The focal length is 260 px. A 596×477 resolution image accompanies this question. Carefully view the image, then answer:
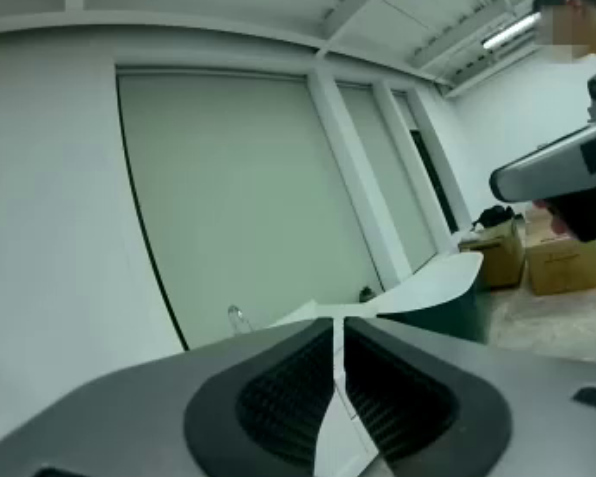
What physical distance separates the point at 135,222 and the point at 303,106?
1.640 meters

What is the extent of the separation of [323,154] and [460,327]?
165.0cm

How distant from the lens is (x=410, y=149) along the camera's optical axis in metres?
2.673

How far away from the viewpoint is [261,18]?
154.6 cm

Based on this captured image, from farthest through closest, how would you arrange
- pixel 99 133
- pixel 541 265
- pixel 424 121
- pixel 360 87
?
pixel 424 121
pixel 360 87
pixel 541 265
pixel 99 133

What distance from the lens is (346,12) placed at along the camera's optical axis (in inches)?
64.28

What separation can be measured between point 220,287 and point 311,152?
1260 millimetres

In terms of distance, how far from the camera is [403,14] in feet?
6.313

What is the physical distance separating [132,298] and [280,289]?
0.866 meters

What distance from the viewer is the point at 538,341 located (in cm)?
127.4

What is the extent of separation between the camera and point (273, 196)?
1.799 meters

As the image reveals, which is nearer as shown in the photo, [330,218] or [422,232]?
[330,218]

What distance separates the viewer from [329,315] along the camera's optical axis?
4.529ft

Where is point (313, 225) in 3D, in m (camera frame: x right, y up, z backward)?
(0.114, 0.095, -1.943)

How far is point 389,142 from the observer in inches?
107.49

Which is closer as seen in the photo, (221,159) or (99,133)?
(99,133)

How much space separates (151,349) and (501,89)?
5552mm

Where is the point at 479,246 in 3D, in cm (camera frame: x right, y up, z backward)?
(168.4, -12.4, -210.5)

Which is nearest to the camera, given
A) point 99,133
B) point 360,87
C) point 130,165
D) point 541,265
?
point 99,133

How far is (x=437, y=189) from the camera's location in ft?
10.645

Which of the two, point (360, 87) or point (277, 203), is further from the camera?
point (360, 87)

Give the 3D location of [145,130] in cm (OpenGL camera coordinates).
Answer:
(-91.8, 60.2, -138.1)

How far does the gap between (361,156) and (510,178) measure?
2.169m
